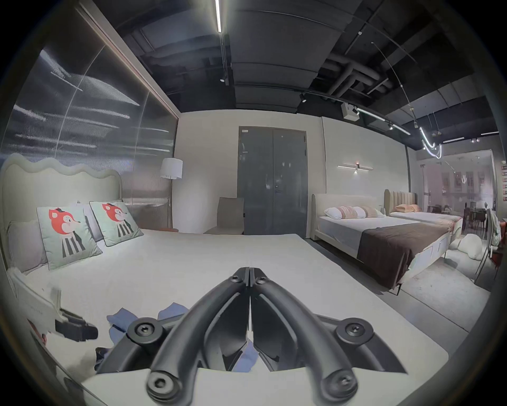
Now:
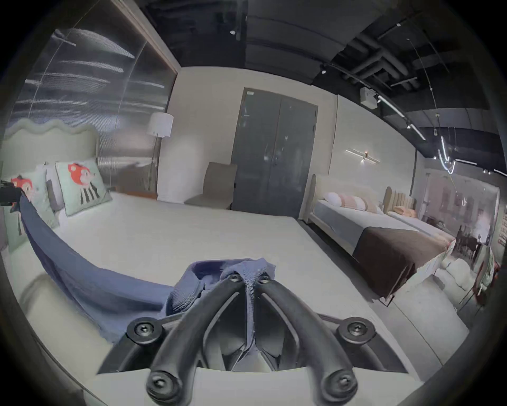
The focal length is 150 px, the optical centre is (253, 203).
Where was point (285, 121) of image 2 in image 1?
[279, 151]
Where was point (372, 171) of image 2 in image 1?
[367, 179]
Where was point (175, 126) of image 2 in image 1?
[185, 168]
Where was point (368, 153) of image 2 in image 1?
[359, 163]
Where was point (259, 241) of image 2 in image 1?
[269, 251]
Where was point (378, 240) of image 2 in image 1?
[375, 238]
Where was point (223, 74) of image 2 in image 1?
[219, 116]
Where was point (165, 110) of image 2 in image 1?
[172, 153]
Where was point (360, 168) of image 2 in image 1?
[354, 179]
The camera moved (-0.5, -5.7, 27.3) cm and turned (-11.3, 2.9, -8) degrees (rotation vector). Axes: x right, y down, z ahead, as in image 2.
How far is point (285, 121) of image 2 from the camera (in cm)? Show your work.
In image 1: (279, 151)
Lens distortion: too large to triangulate
Estimated depth ≈ 240.9 cm
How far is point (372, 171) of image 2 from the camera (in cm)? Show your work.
In image 1: (367, 179)
Lens distortion: too large to triangulate
Estimated depth ≈ 275.5 cm
